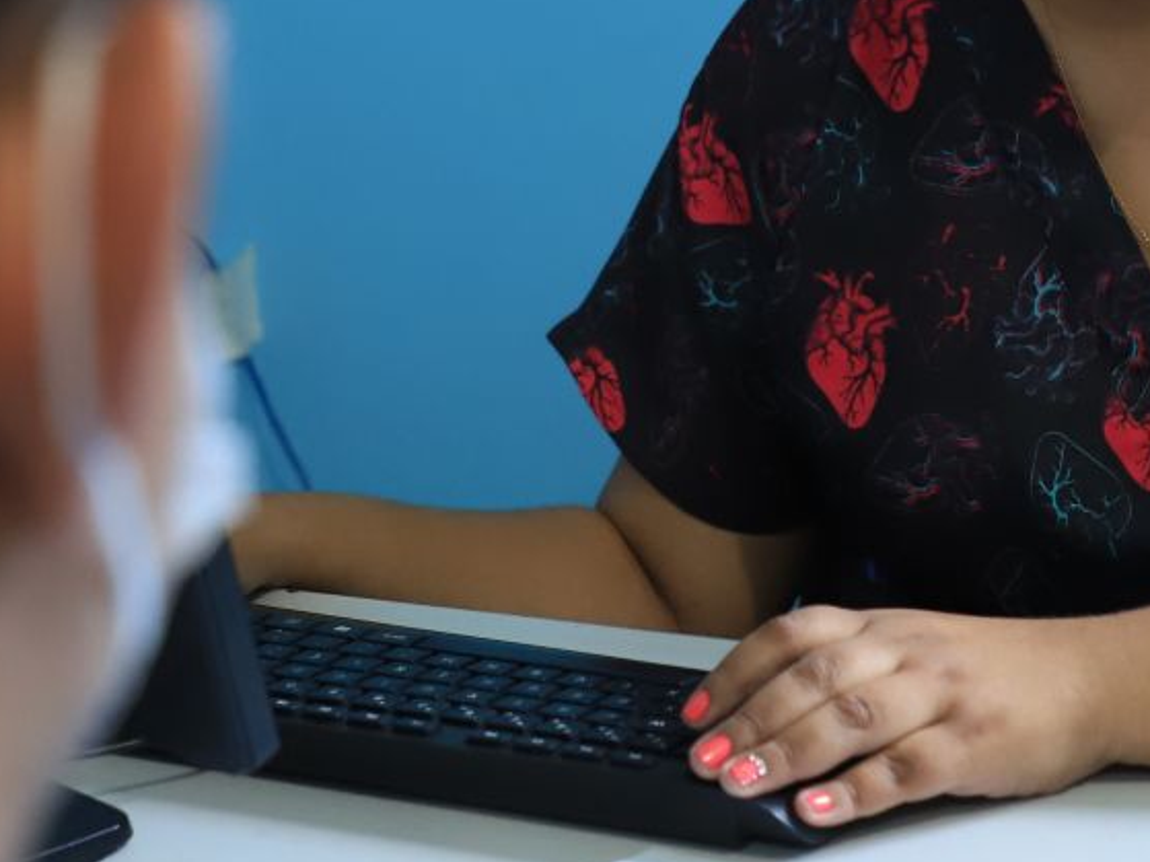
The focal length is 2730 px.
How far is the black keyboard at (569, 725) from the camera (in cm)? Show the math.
Opposite edges: (272, 757), (820, 839)
True size: about 24.3 cm
Size in pixels = sqrt((820 - 272)^2 + (839 - 757)^2) = 554 px
Depth = focal length * true size / size in pixels = 2730 * 24.3 / 554 = 119.7 cm
